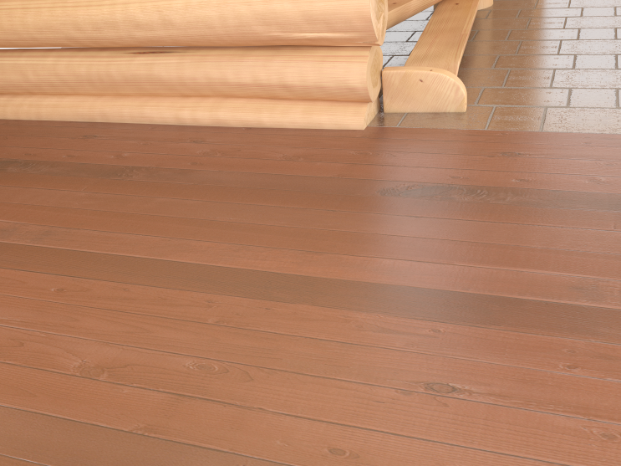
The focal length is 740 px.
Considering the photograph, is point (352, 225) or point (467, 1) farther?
point (467, 1)

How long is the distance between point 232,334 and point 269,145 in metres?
1.90

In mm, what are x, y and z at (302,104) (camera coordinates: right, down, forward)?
(-47, -798, 4572)

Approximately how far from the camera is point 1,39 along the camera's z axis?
5.07 metres

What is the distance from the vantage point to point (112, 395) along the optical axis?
2.42 m

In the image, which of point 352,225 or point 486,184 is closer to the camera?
point 352,225

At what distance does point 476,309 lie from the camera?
8.76ft

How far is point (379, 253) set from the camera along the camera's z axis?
309 cm

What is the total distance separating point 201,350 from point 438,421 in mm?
872

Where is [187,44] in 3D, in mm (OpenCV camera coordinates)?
(-784, -1199, 4681)

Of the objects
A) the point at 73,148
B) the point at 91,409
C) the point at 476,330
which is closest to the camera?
the point at 91,409

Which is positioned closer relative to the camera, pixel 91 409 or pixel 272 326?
pixel 91 409

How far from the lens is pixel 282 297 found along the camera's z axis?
285 centimetres

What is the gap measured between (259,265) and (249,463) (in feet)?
3.65

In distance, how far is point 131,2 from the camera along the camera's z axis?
4608mm

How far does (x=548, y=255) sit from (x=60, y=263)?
2069mm

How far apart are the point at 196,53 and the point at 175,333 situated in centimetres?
254

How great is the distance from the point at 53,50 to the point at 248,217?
2.54m

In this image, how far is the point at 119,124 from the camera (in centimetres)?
497

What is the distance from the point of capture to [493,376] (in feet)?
7.66

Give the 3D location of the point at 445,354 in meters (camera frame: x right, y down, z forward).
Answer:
(0.44, 0.40, 2.46)

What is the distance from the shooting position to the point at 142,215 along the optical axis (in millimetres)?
3633

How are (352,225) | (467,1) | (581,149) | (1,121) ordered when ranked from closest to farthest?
(352,225) → (581,149) → (1,121) → (467,1)
